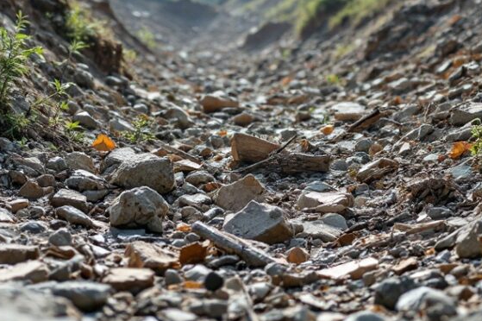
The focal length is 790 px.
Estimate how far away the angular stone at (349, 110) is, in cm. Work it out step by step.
Edge pixels: (331, 110), (366, 110)
Actual span ≈ 37.3 cm
Span in the image = 366 - 331 = 35 px
Distance = focal length × actual span / span in the image = 790 × 37.3 / 35 = 841.9 cm
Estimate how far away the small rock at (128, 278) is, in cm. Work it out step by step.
Edge pixels: (103, 279), (154, 281)
Actual span ≈ 22.6 cm
Span in the image = √((154 - 103)² + (281 - 279)²) = 51 px
Distance = focal length × actual span / span in the image = 790 × 22.6 / 51 = 350.1 cm
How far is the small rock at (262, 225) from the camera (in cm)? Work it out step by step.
Edge pixels: (226, 219), (293, 234)
Actual span ≈ 39.1 cm
Span in the image = √((293 - 226)² + (234 - 219)²) = 69 px
Distance = focal length × actual span / span in the image = 790 × 39.1 / 69 = 447.7 cm
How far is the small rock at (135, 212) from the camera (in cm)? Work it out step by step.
Edge pixels: (109, 210), (169, 210)
Actual span ≈ 34.5 cm
Span in the image = 169 - 109 = 60 px
Distance = focal length × actual span / span in the image = 790 × 34.5 / 60 = 454.2 cm
